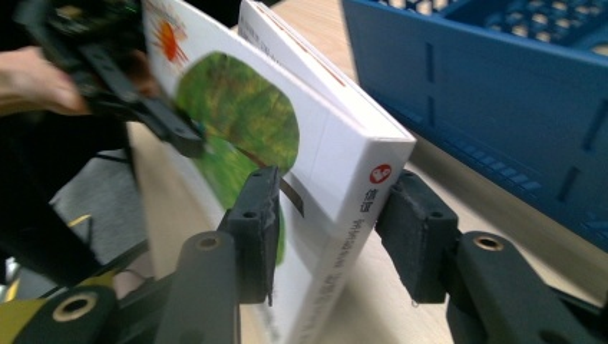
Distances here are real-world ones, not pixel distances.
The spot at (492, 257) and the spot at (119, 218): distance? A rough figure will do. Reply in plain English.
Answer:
It comes to 163 centimetres.
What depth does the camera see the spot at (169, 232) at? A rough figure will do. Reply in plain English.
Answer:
It's 24 centimetres away.
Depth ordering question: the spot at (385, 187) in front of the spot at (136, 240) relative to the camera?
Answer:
yes
